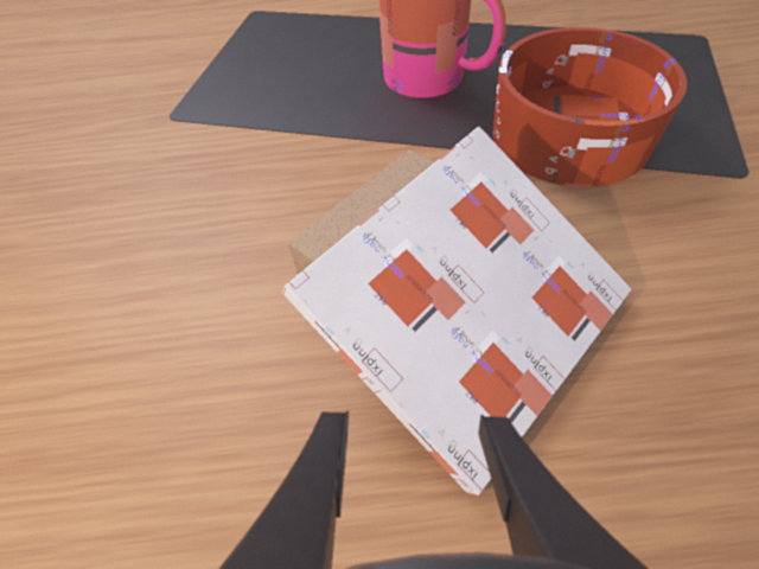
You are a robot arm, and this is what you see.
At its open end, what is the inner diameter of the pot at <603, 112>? about 121 millimetres
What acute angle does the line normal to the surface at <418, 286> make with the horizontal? about 63 deg
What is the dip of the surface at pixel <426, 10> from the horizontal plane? about 90 deg
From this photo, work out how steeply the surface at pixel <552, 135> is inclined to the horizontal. about 87 deg
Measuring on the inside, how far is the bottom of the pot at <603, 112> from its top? about 49 millimetres
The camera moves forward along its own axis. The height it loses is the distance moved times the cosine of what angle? about 36 deg
